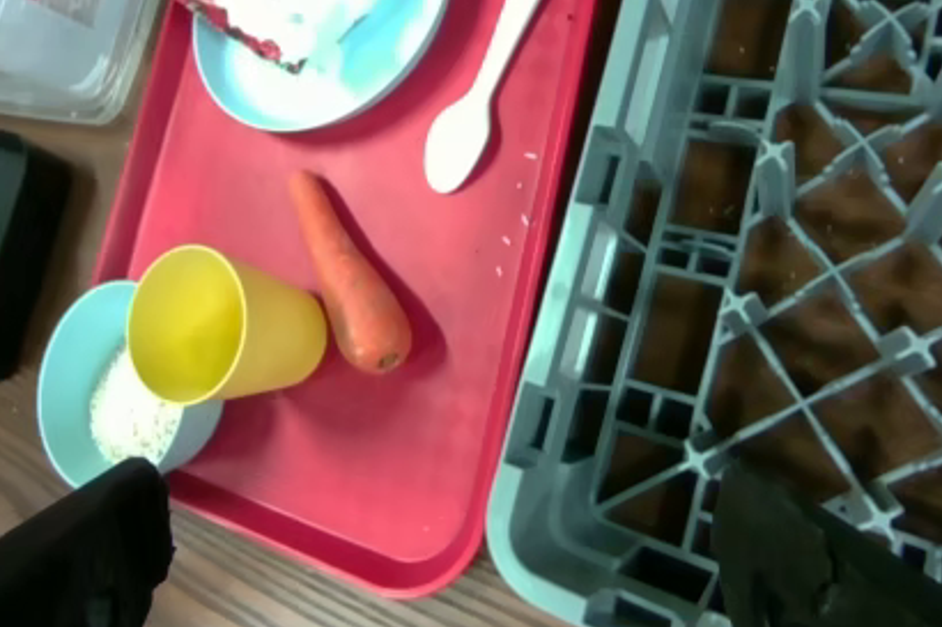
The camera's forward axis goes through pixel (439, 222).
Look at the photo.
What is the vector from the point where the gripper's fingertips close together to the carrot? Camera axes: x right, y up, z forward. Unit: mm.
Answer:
(-36, -11, 278)
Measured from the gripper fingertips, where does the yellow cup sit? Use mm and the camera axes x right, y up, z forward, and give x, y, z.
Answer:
(-124, -20, 284)
